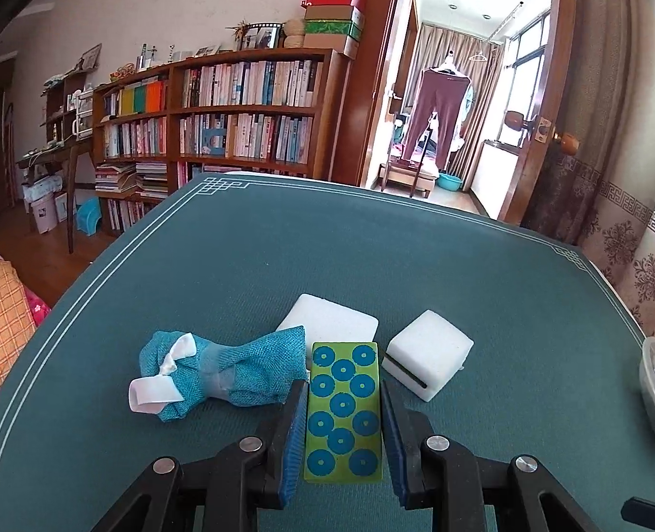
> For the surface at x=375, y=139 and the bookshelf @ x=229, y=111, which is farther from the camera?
The surface at x=375, y=139
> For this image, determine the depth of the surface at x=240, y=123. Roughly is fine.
1.2 m
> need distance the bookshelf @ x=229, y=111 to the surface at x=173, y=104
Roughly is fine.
0.4 m
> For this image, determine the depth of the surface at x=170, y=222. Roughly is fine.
0.3 m
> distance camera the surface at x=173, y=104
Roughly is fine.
1.2 m
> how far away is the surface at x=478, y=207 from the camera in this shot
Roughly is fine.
3.4 m
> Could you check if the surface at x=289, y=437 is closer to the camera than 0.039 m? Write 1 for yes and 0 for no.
0
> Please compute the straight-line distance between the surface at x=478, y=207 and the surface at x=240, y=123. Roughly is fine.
3.1 m
